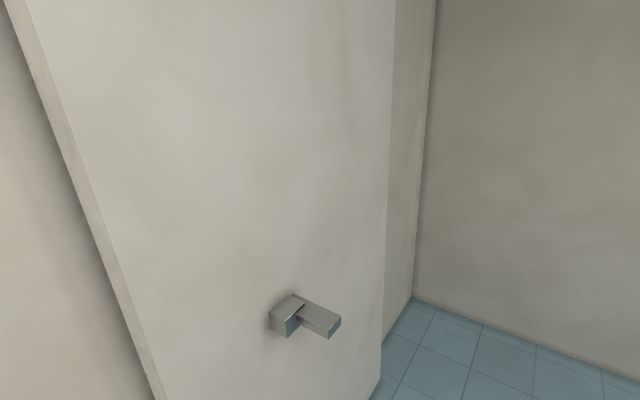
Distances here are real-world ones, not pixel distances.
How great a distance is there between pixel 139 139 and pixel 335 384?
3.885 ft

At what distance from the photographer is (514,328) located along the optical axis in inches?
76.72

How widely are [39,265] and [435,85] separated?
1.83m

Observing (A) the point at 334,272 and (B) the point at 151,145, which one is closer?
(B) the point at 151,145

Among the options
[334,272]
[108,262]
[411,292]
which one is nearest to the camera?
[108,262]

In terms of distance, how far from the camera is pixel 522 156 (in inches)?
63.24

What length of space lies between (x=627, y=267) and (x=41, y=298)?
221.3cm

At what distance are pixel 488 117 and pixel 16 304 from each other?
1.89m

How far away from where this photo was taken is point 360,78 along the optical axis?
936 millimetres

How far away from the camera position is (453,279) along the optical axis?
2.08 metres

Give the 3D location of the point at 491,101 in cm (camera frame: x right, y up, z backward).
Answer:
(89.9, 51.6, -160.3)

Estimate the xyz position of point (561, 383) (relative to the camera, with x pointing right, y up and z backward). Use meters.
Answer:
(1.310, -0.996, -1.660)

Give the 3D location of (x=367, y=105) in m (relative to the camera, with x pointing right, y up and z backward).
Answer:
(0.156, 0.310, -1.005)

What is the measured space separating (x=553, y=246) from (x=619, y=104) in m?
0.75

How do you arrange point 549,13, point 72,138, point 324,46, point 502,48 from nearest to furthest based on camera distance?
point 72,138
point 324,46
point 549,13
point 502,48

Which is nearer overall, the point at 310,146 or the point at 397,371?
the point at 310,146

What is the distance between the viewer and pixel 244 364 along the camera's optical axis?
0.75 metres

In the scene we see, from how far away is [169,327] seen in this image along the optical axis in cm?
55.9

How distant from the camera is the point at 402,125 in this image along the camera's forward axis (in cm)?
154.6

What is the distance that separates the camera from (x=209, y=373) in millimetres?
661

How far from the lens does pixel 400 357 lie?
1855mm

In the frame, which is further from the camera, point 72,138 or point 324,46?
point 324,46

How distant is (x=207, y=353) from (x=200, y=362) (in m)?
0.02
